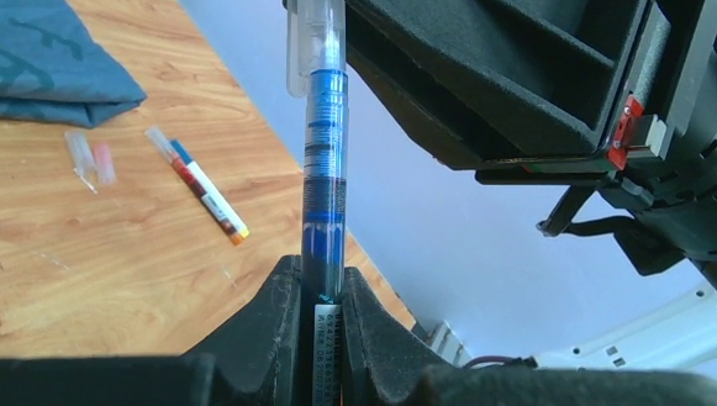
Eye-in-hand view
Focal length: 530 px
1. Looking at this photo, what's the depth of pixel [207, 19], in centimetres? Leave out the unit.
87.9
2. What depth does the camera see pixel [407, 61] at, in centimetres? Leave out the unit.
13.9
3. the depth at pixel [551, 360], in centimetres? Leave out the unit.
47.6
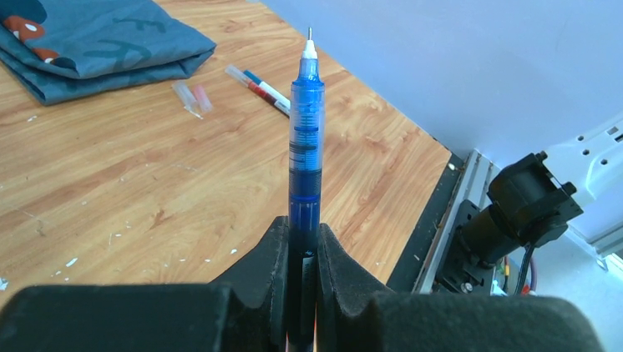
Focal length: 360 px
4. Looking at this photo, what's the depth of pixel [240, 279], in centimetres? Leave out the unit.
8.3
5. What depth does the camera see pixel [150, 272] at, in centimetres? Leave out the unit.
27.8
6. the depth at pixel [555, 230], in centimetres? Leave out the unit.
40.4
